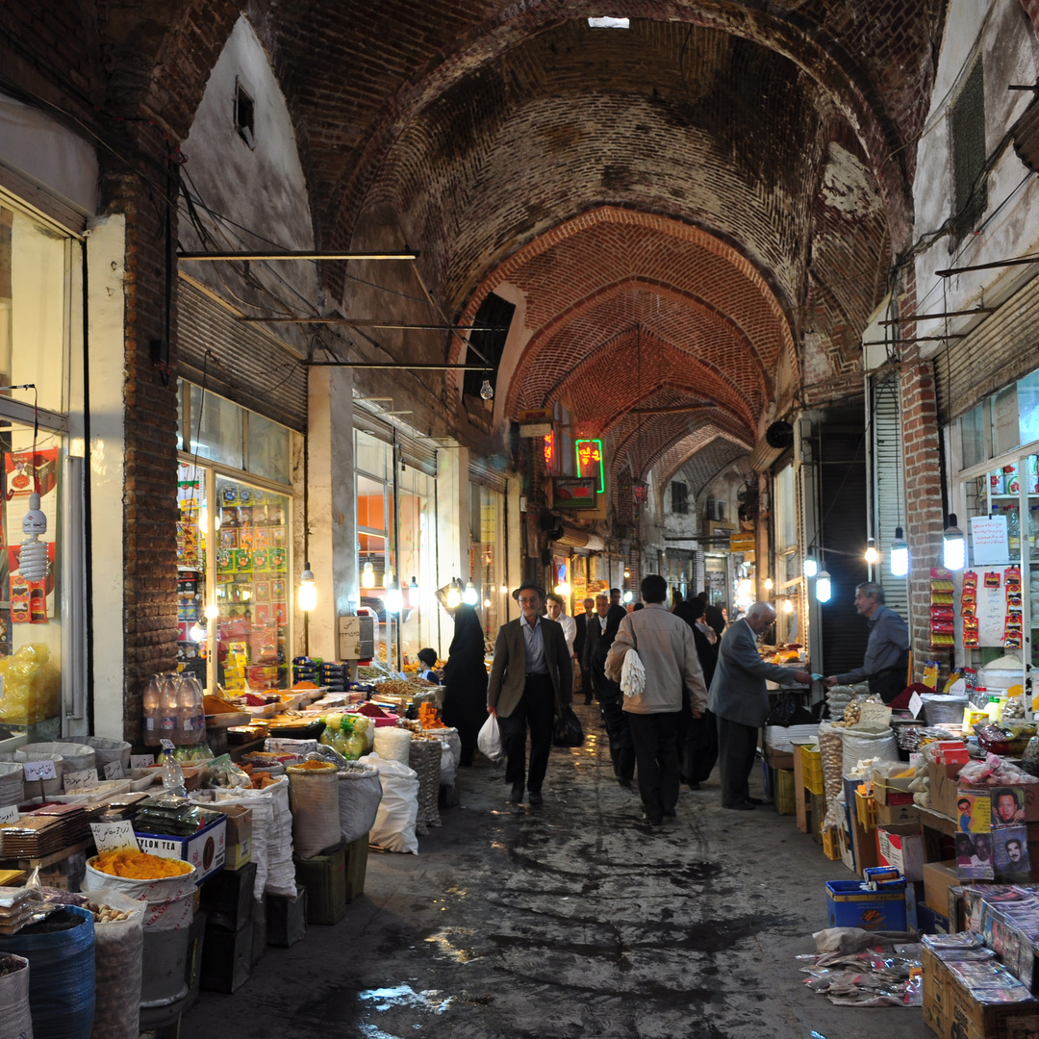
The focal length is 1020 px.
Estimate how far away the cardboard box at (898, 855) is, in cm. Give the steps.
Opposite edges: (912, 823), (912, 882)
Real span ≈ 29.1 cm
Span in the image = 882 - 823 = 59 px
Depth = focal length · real span / span in the image = 1020 · 29.1 / 59 = 503.1 cm
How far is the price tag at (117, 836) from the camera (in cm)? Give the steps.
Opposite edges: (93, 837), (136, 838)
Real span ≈ 18.0 cm
Span in the image = √((136 - 93)² + (838 - 837)²) = 43 px
Depth = focal length · real span / span in the image = 1020 · 18.0 / 43 = 427.0 cm
